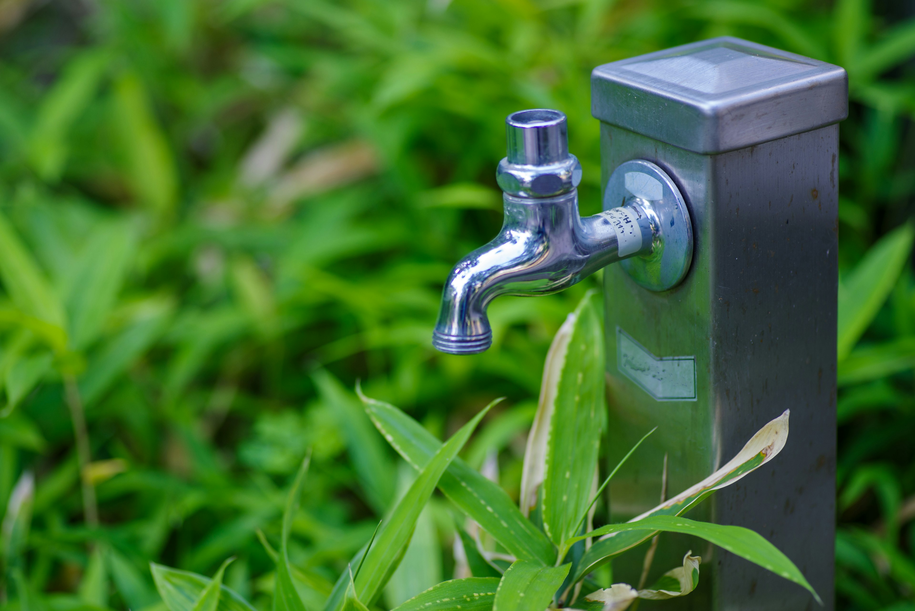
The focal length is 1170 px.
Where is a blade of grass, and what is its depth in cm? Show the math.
Pixel: (722, 540)
Edges: (576, 538), (819, 596)
Size in the image = √((819 - 576)² + (596 - 538)²) = 250 px
Physical size ≈ 9.3 cm
Depth = focal length · physical size / size in the image = 1170 · 9.3 / 250 = 43.5 cm
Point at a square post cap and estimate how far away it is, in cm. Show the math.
Pixel: (719, 95)
Edges: (591, 95), (847, 93)
Size in the image = √((847 - 591)² + (95 - 93)²) = 256 px
Physical size ≈ 9.7 cm
Depth = focal length · physical size / size in the image = 1170 · 9.7 / 256 = 44.3 cm
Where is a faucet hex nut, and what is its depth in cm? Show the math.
Pixel: (539, 178)
Edges: (496, 180), (580, 176)
Size in the image = √((580 - 496)² + (180 - 176)²) = 84 px
Physical size ≈ 3.2 cm
Depth = focal length · physical size / size in the image = 1170 · 3.2 / 84 = 44.6 cm
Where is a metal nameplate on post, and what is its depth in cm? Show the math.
Pixel: (656, 370)
Edges: (617, 348), (694, 393)
Size in the image = √((694 - 617)² + (393 - 348)²) = 89 px
Physical size ≈ 3.8 cm
Depth = focal length · physical size / size in the image = 1170 · 3.8 / 89 = 50.0 cm
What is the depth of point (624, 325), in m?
0.52
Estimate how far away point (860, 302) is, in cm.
69.4
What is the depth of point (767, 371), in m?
0.48
